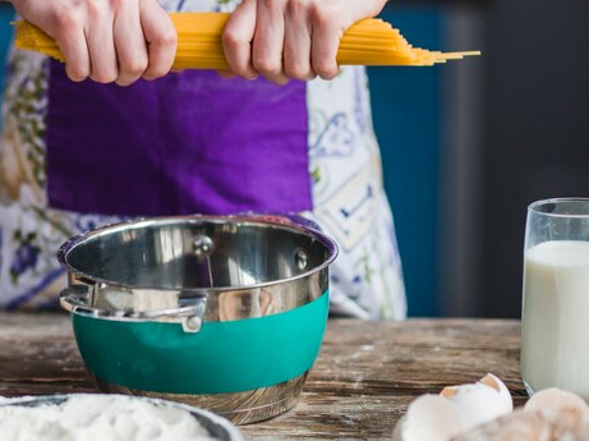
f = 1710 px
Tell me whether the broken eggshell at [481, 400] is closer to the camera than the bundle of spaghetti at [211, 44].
Yes.
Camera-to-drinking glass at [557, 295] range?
106.8 centimetres.
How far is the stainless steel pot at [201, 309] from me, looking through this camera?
103.9 centimetres.
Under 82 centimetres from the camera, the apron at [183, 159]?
No.
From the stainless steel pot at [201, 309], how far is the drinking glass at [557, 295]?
22.5 centimetres.
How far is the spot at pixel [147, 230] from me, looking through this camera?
118.4 centimetres.
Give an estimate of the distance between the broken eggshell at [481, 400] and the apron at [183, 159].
43.9 centimetres.
